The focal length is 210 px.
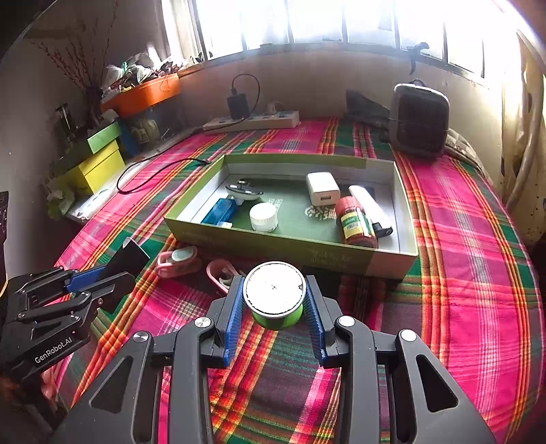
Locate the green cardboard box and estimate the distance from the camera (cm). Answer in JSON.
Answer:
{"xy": [389, 261], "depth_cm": 14.4}

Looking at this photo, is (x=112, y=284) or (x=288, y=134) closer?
(x=112, y=284)

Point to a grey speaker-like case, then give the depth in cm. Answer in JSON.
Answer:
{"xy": [418, 120], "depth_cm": 26.2}

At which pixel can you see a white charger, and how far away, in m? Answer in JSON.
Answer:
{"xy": [322, 193], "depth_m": 0.223}

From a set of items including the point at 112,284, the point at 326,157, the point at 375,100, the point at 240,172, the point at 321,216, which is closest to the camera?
the point at 112,284

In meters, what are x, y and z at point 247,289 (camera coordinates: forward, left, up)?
(0.110, 0.013, -0.032)

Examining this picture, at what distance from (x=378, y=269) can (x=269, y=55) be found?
578mm

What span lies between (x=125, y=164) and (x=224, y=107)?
1.163ft

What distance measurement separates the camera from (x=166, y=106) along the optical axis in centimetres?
52.3

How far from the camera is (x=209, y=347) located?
0.068 m

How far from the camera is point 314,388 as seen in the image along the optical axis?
109 mm

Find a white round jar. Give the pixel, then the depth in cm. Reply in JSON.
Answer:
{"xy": [263, 216], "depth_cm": 20.5}

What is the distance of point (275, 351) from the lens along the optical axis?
0.133 metres

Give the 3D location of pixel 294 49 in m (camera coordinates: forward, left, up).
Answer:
(0.394, -0.060, 0.465)

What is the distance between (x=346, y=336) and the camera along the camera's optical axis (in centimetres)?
7.1

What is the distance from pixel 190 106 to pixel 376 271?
72.4 cm

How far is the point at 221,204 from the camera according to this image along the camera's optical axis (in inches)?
9.33

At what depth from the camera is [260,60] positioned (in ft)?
1.439

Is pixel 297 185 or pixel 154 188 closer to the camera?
pixel 297 185

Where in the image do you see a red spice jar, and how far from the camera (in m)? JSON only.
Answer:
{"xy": [355, 222], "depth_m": 0.167}

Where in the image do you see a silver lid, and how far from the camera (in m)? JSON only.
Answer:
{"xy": [275, 290], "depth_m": 0.108}

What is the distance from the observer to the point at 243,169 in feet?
1.001

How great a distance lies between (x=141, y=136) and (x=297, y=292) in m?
0.685
